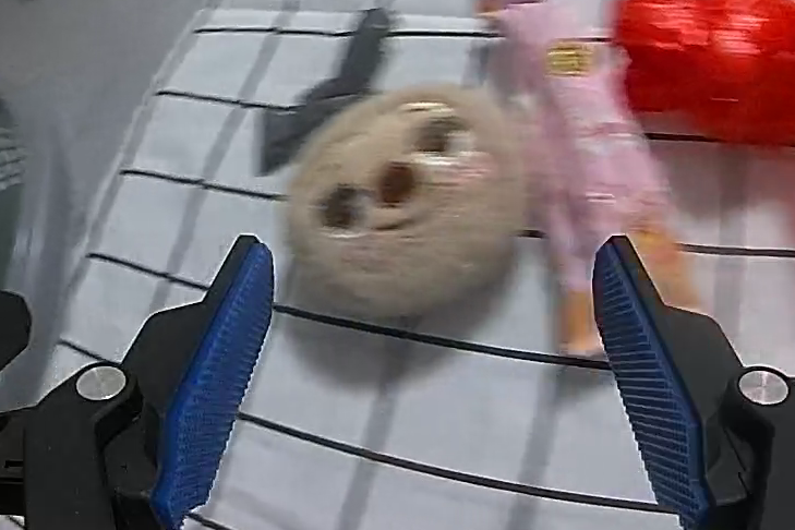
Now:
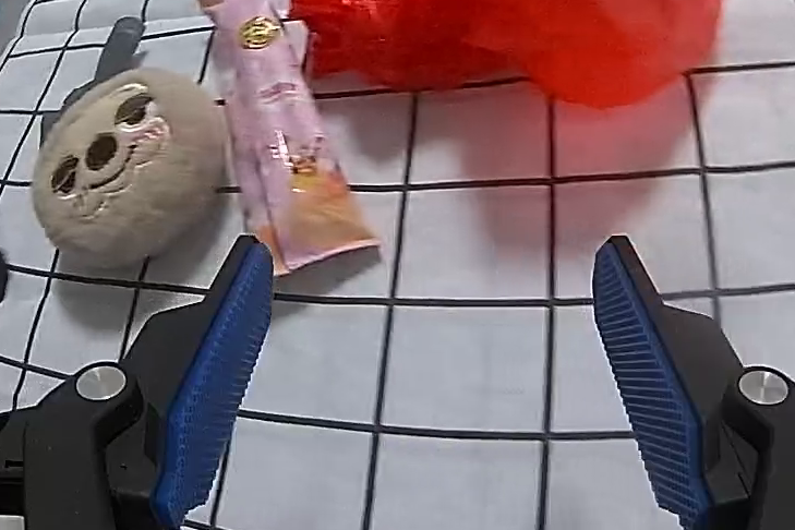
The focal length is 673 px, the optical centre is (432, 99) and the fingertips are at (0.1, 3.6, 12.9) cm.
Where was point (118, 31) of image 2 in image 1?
[365, 23]
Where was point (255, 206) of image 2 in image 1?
[569, 260]
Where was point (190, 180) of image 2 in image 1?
[505, 228]
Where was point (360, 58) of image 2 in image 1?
[703, 104]
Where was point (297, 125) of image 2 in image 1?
[632, 174]
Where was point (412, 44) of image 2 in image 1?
[768, 100]
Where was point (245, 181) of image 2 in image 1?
[554, 228]
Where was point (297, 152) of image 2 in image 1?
[639, 206]
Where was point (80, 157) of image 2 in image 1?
[361, 188]
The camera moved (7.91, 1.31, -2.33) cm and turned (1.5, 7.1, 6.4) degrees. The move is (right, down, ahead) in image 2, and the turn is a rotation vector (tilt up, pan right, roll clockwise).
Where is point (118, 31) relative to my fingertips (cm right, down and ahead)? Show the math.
Match in image 1: (365, 23)
Lens distortion: too large to triangulate
Depth: about 27.4 cm
Right of the camera: about -13.9 cm
Down from the camera: about -3.0 cm
Offset = (right, down, depth) - fingertips = (-13.9, -3.0, 27.4) - (0.1, 3.6, 12.9) = (-14.0, -6.6, 14.5) cm
Is that point where the fingertips would close? no
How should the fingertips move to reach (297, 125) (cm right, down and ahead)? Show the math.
Match in image 1: (632, 174)
Lens distortion: small
Without the rotation = (632, 174) rotated by (-1.5, -7.1, -6.4) degrees = (552, 172)
Shift in x = 552 - 297 = 255 px
Pixels from centre = 552 - 432 = 120 px
Depth = (focal length * move right - pixels from centre * move ahead) / shift = (673 * 7.91 - 120 * (-2.33)) / 255 = (5323.43 - (-279.6)) / 255 = 5603.03 / 255 = 22.0 cm
Right of the camera = (x - centre x) * depth / focal length = (297 - 432) * 22.0 / 673 = -4.4 cm
Down from the camera = (y - centre y) * depth / focal length = (125 - 99) * 22.0 / 673 = 0.8 cm
Offset = (right, down, depth) - fingertips = (-4.4, 0.8, 22.0) - (0.1, 3.6, 12.9) = (-4.5, -2.8, 9.1) cm
Is that point where the fingertips would close? no
